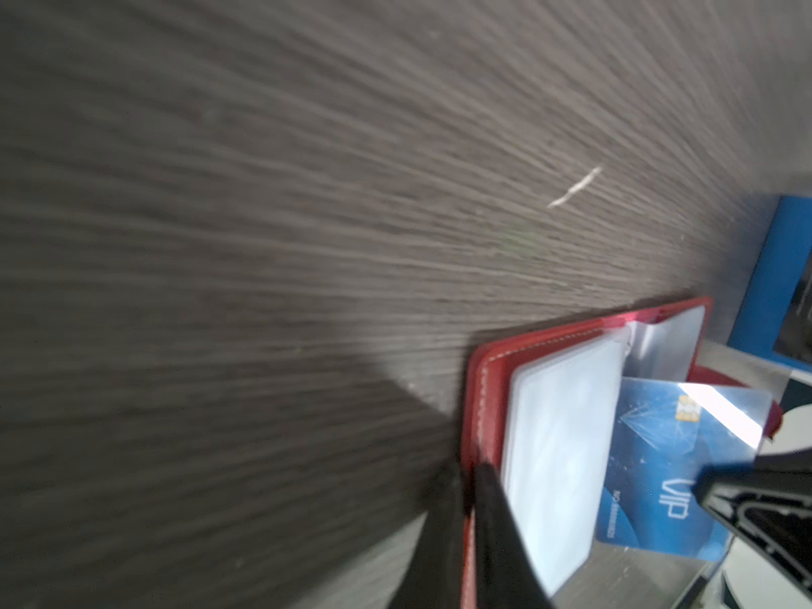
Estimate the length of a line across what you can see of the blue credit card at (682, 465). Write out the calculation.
True size ≈ 6.9 cm
Endpoints: (667, 553), (697, 384)
Size in the image = √((697 − 667)² + (553 − 384)²) = 172 px
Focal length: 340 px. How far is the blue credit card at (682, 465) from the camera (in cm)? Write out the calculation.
Distance from the camera = focal length × true size ÷ size in the image = 340 × 6.9 ÷ 172 = 13.6 cm
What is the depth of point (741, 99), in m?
0.145
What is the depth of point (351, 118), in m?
0.055
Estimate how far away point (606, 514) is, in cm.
14.0
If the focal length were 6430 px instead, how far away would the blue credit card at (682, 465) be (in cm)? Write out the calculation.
Distance from the camera = focal length × true size ÷ size in the image = 6430 × 6.9 ÷ 172 = 257.9 cm
